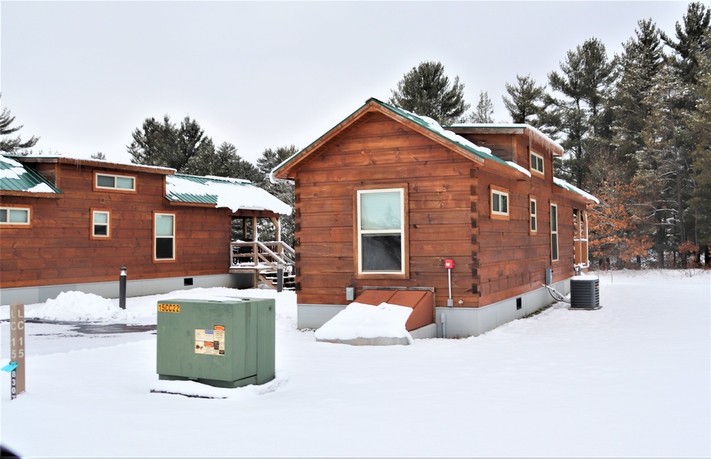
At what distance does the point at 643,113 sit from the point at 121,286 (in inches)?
1264

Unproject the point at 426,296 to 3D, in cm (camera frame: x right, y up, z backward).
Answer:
(133, -126, -1191)

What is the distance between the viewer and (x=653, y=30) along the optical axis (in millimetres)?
38656

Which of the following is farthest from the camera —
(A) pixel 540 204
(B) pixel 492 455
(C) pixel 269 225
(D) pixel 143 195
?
(C) pixel 269 225

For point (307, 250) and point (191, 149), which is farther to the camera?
point (191, 149)

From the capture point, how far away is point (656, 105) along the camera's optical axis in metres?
34.9

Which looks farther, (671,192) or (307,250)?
(671,192)

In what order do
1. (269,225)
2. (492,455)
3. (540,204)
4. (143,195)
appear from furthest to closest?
1. (269,225)
2. (143,195)
3. (540,204)
4. (492,455)

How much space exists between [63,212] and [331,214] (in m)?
10.0

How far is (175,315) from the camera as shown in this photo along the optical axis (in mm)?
7656

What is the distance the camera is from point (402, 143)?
12398 mm

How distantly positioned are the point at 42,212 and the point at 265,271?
27.6 feet

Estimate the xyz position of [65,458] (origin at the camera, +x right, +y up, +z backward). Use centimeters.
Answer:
(-233, -185, -512)

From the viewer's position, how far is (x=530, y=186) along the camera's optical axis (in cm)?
1648

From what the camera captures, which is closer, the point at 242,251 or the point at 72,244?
the point at 72,244

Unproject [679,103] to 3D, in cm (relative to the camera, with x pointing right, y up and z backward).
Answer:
(1798, 701, -3528)

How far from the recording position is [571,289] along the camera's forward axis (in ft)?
56.0

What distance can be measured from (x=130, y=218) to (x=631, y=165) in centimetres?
2860

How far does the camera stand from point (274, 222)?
26.7 meters

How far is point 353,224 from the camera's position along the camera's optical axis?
502 inches

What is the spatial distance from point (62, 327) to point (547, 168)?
13450 millimetres

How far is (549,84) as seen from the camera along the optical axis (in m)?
42.5

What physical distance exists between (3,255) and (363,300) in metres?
11.3
